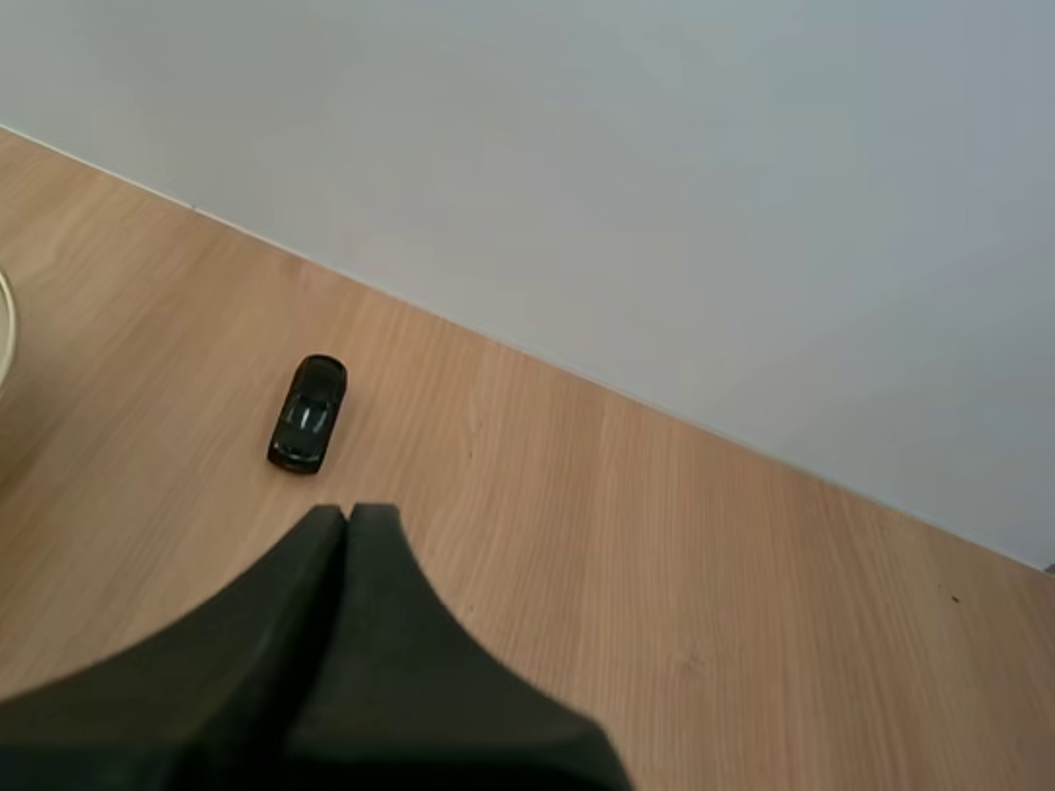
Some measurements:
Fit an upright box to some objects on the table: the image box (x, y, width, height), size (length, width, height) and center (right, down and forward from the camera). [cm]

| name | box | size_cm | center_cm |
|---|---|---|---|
| black toy car | [268, 354, 80, 120] | [6.4, 2.7, 2.0] | [-11.0, 1.1, 37.5] |

